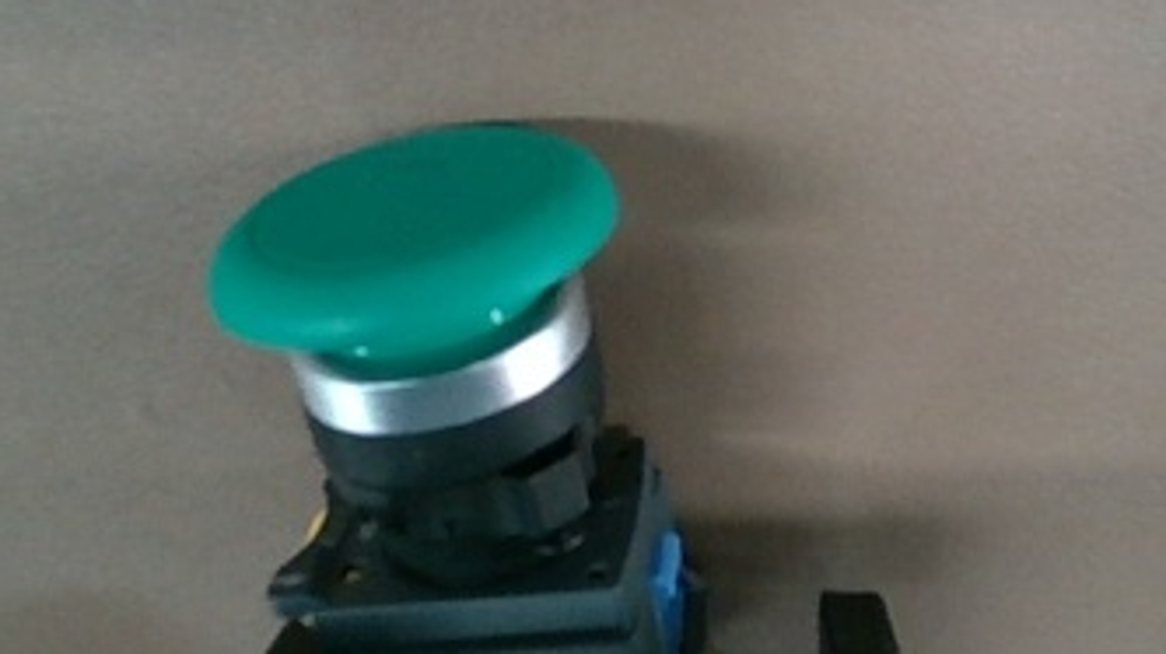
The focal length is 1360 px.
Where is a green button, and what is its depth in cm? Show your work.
Pixel: (393, 260)
Opposite edges: (218, 321), (613, 189)
Span in the image = sqrt((613 - 218)^2 + (321 - 189)^2) = 416 px
Actual span: about 3.8 cm
Depth = focal length * actual span / span in the image = 1360 * 3.8 / 416 = 12.4 cm
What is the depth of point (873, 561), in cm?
15.9
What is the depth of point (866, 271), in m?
0.15
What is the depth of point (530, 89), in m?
0.14
